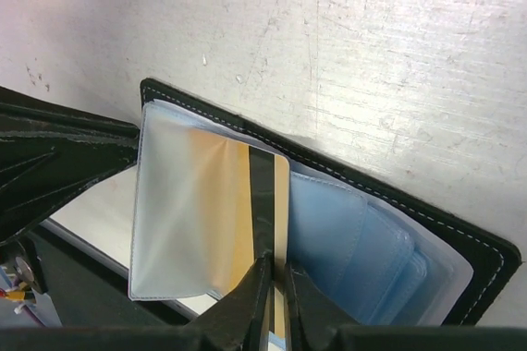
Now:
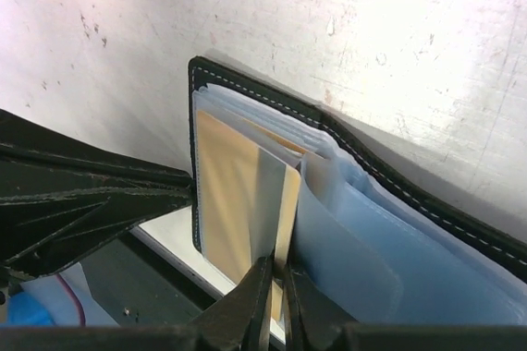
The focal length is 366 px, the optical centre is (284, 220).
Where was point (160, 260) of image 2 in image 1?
[119, 278]
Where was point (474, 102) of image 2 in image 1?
[301, 102]
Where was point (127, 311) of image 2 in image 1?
hidden
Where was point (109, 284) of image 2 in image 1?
[77, 311]
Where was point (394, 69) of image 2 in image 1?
[249, 85]
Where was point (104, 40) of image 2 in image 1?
[47, 85]
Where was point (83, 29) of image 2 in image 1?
[30, 78]
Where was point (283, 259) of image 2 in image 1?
moved
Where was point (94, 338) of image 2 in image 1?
on the gripper
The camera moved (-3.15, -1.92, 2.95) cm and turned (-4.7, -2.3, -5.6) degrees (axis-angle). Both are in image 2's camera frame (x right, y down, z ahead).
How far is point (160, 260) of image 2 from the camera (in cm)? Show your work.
In image 1: (119, 278)
Lens distortion: small
Without the rotation = (119, 278) rotated by (4.7, 2.3, 5.6) degrees = (134, 232)
Disparity in y = 232 − 260 = -28 px
Pixels from centre = 232 − 220 = 12 px
Depth = (focal length × move down − pixels from centre × move ahead) ÷ disparity = (366 × (-1.92) − 12 × 2.95) ÷ (-28) = (-702.72 − 35.4) ÷ (-28) = -738.12 ÷ (-28) = 26.4 cm
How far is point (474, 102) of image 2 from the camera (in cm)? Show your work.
In image 1: (301, 102)
Lens distortion: small
Without the rotation = (301, 102) rotated by (4.7, 2.3, 5.6) degrees = (330, 71)
Disparity in x = 330 − 474 = -144 px
Pixels from centre = 330 − 284 = 46 px
Depth = (focal length × move right − pixels from centre × move ahead) ÷ disparity = (366 × (-3.15) − 46 × 2.95) ÷ (-144) = (-1152.9 − 135.7) ÷ (-144) = -1288.6 ÷ (-144) = 8.9 cm
